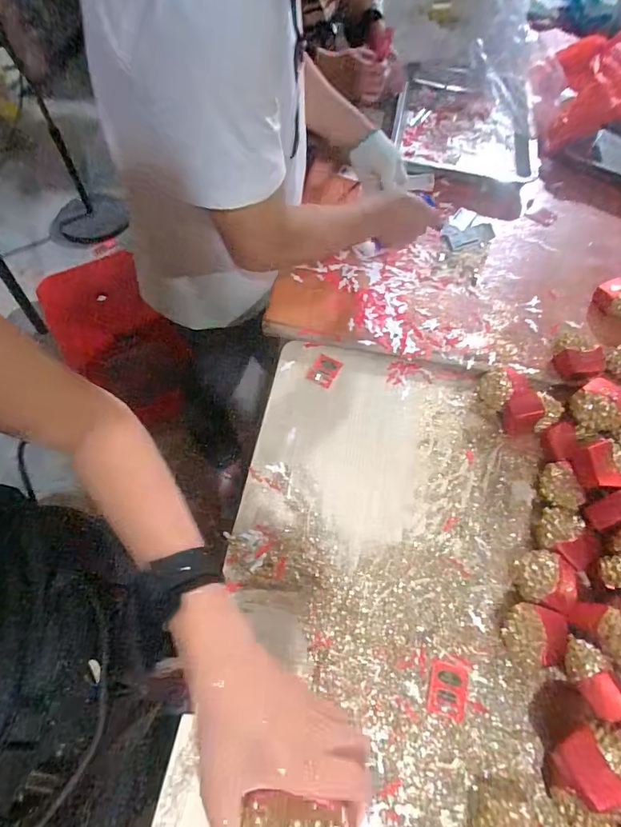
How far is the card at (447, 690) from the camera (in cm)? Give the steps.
Opposite edges: (454, 661), (454, 722)
Physical size ≈ 7.6 cm
Size in pixels = 722 - 661 = 61 px
Focal length ≈ 450 px
Distance from the camera = focal length × physical size / size in pixels = 450 × 7.6 / 61 = 56.1 cm
